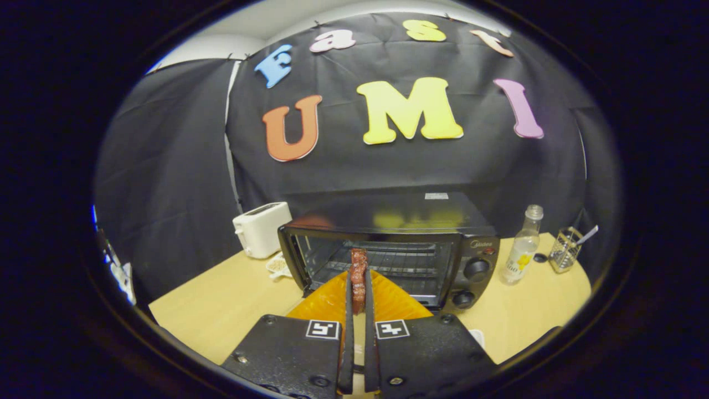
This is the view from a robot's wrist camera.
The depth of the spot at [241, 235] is 50 cm.
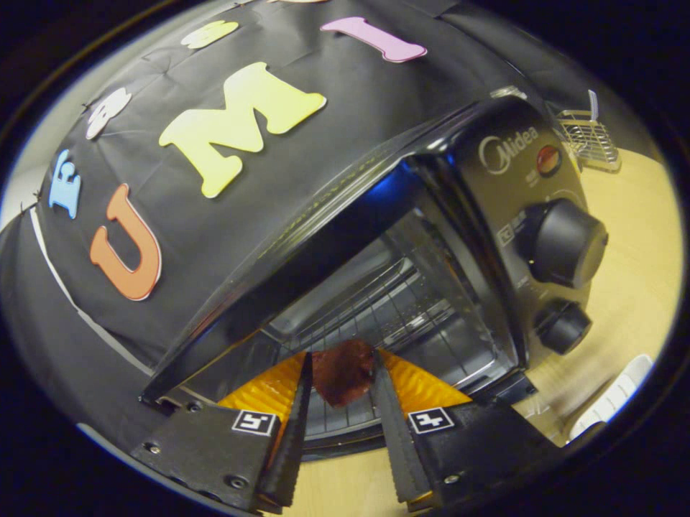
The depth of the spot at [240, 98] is 36 cm.
